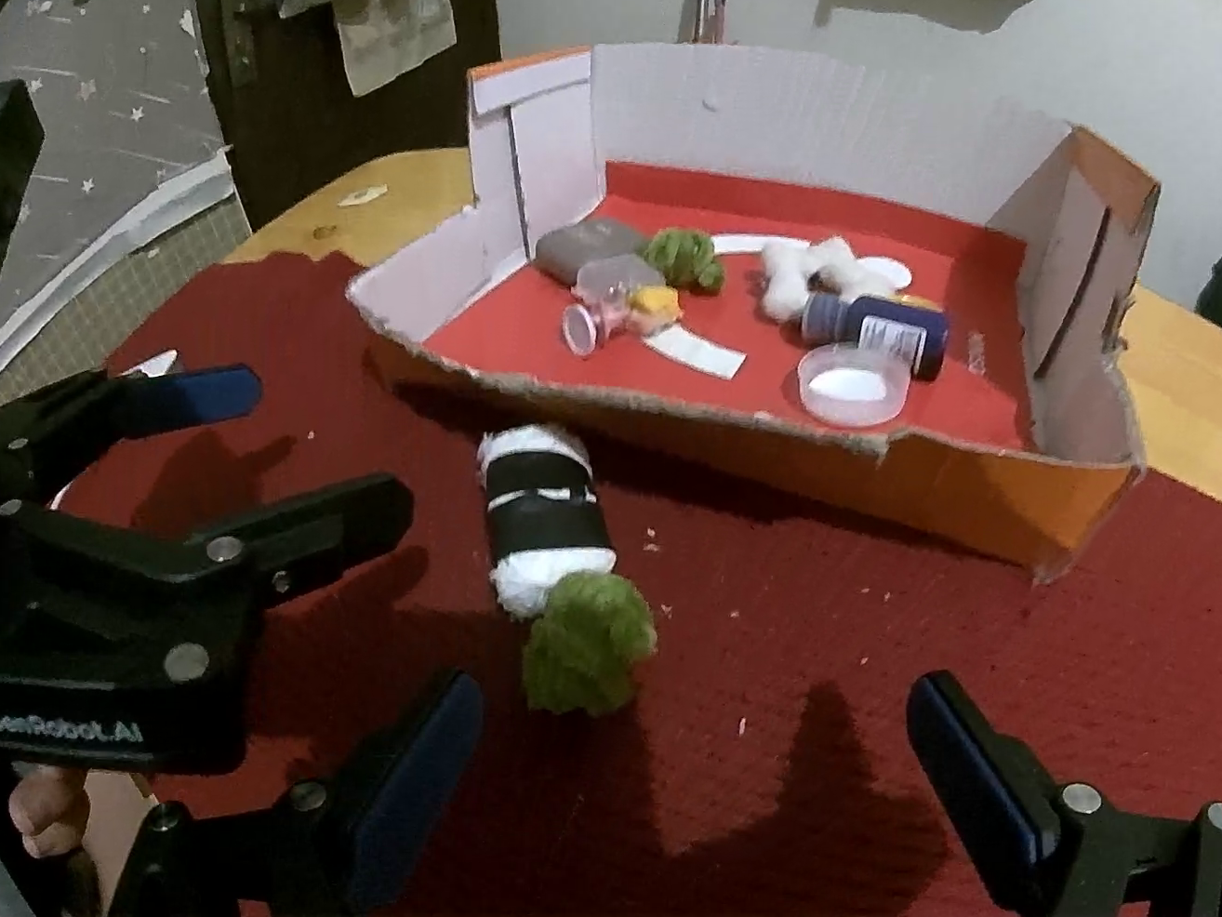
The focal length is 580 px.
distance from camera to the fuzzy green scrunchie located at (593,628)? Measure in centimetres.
13.1
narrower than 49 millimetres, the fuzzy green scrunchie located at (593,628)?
Yep.
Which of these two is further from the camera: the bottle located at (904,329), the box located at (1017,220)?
box
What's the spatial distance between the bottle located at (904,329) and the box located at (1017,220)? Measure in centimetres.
13.7
